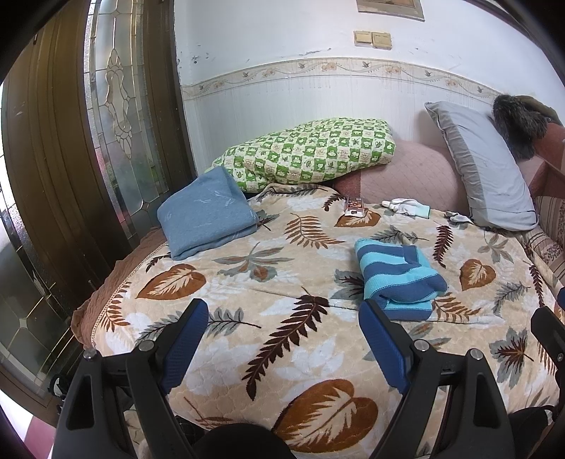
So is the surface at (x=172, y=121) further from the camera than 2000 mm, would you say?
No.
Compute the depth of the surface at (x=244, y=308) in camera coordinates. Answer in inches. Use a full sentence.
The depth of the surface at (x=244, y=308) is 15.1 in.
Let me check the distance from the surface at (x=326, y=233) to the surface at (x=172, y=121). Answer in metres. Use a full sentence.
Measured point to point, the surface at (x=326, y=233) and the surface at (x=172, y=121) are 1.062 m apart.
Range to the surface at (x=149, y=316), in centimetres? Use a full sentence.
The range from the camera to the surface at (x=149, y=316) is 36.5 cm.
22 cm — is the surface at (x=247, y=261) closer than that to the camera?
No.
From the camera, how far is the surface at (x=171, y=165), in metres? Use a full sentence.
The estimated depth of the surface at (x=171, y=165) from the camera is 1.049 m.
